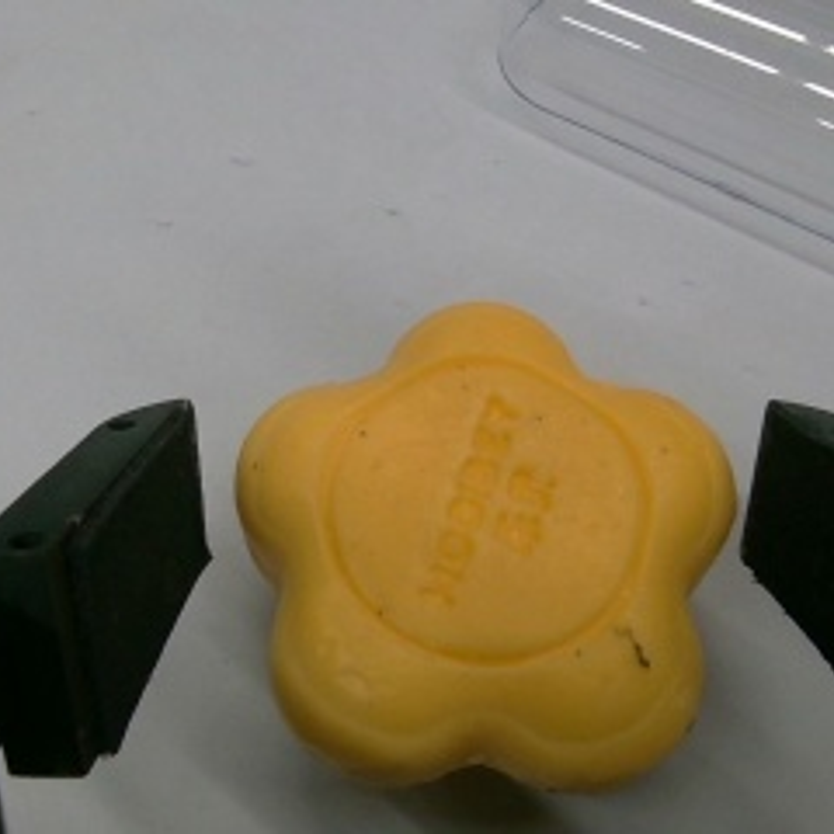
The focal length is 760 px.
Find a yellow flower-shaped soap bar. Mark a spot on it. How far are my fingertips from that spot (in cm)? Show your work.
Where the fingertips would meet: pixel (468, 460), depth ~ 11.2 cm
Yellow flower-shaped soap bar: pixel (484, 550), depth ~ 8.7 cm
Forward = object depth - fingertip depth = 8.7 - 11.2 = -2.5 cm
Right of the fingertips ~ 0.0 cm
Down from the fingertips ~ 0.9 cm
Distance = sqrt(forward**2 + right**2 + down**2) = sqrt((-2.5)**2 + 0.0**2 + 0.9**2) = 2.7 cm
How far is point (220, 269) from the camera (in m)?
0.15
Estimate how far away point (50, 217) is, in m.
0.16
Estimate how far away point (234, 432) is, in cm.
13.3
